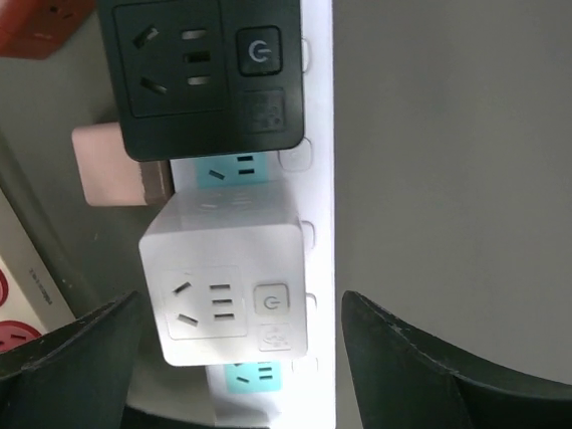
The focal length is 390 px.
Operator: How wide must the gripper open to fit around the big white adapter at column 223, row 248? Answer in a sentence.
Robot: To fit around the big white adapter at column 223, row 248, the fingers should spread 0.059 m.
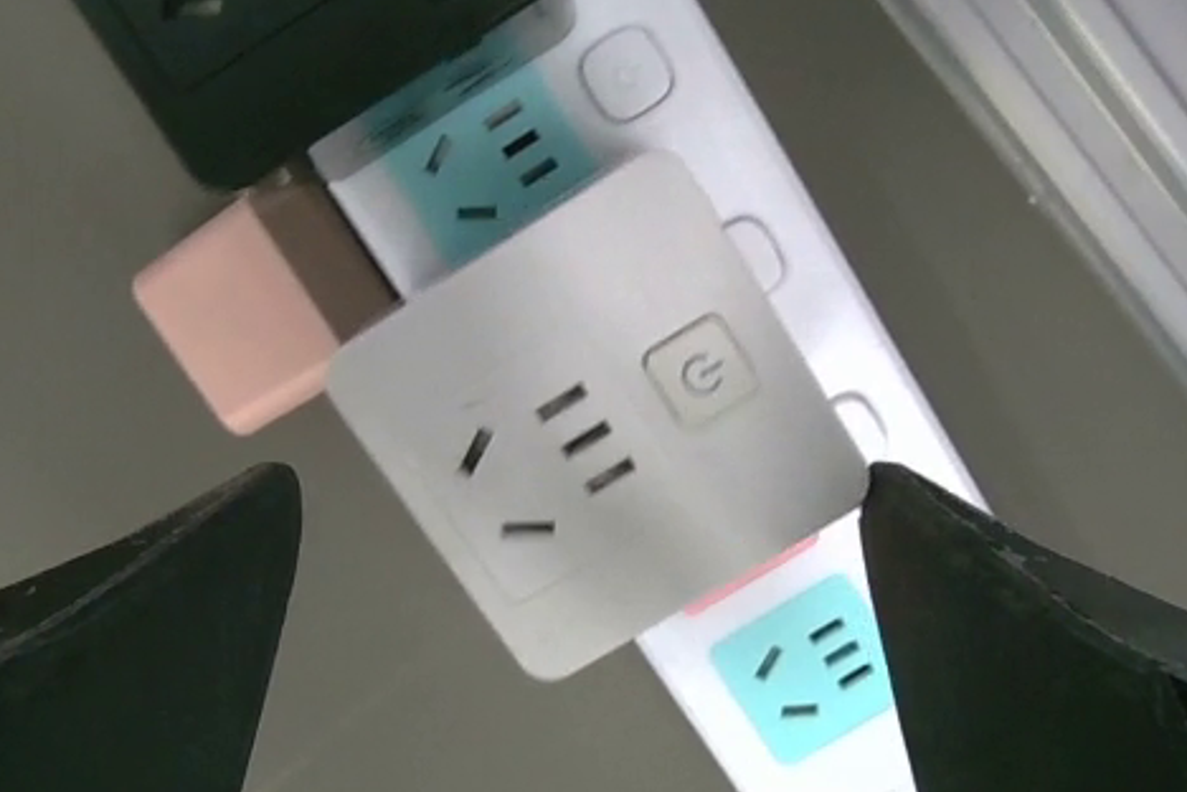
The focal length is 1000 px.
Operator: How wide must the gripper open to fit around the plug at column 594, row 415? Answer in a sentence.
Robot: To fit around the plug at column 594, row 415, the fingers should spread 0.058 m.
